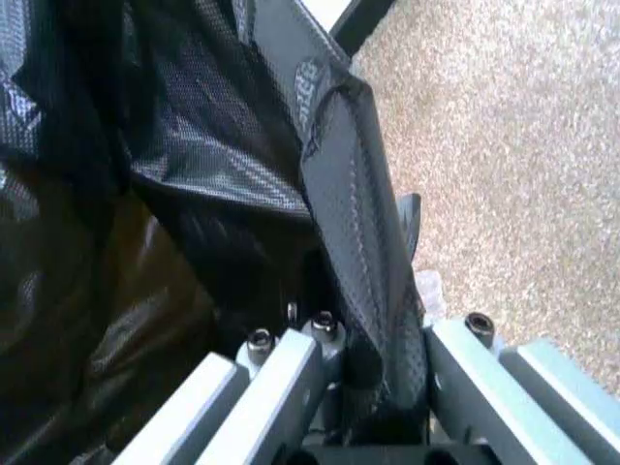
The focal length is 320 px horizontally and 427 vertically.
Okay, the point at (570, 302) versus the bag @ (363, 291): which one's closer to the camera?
bag @ (363, 291)
